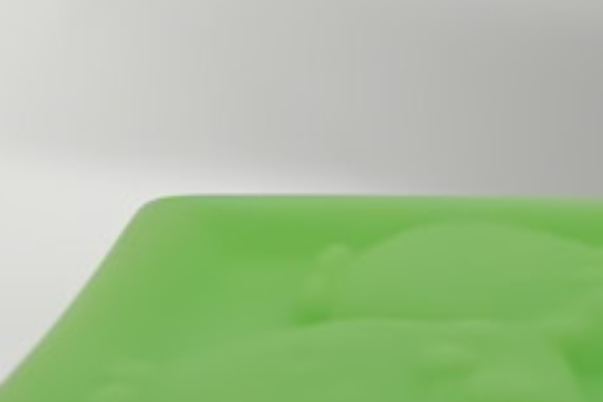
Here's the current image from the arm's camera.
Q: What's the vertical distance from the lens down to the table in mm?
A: approx. 227 millimetres
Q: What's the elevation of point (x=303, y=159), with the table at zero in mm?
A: approx. 0 millimetres
